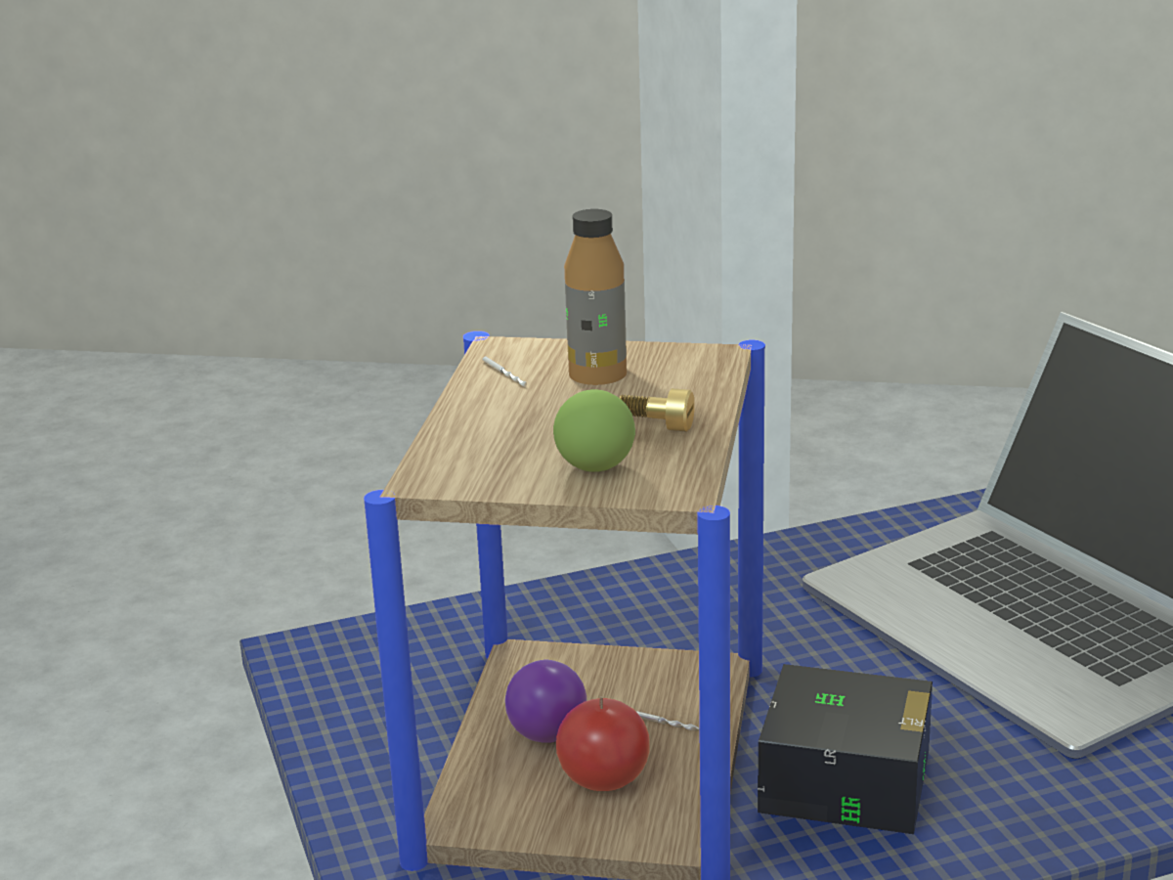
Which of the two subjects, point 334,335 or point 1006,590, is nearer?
point 1006,590

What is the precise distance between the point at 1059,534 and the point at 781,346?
134.3cm

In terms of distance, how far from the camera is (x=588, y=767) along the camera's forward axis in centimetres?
135.2

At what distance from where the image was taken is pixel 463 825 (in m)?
1.353

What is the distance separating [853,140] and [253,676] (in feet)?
8.472

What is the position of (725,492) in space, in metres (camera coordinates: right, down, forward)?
(0.244, 0.092, 3.112)

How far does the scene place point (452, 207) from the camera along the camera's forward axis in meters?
4.093

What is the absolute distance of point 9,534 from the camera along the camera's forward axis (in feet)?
11.650

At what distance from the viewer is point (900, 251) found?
12.942 feet

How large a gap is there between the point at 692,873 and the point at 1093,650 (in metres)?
0.462

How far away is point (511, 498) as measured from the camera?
1.202 metres

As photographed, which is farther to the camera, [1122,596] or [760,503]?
[1122,596]

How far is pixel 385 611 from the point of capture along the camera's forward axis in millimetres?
1237

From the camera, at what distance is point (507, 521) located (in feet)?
3.944

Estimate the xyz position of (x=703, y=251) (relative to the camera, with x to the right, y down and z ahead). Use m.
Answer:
(0.197, -0.318, 2.999)

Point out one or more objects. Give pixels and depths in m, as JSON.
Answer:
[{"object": "box", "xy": [845, 748], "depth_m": 1.339}]

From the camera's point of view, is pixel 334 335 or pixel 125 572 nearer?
pixel 125 572

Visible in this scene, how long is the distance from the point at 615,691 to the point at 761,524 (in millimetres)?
189
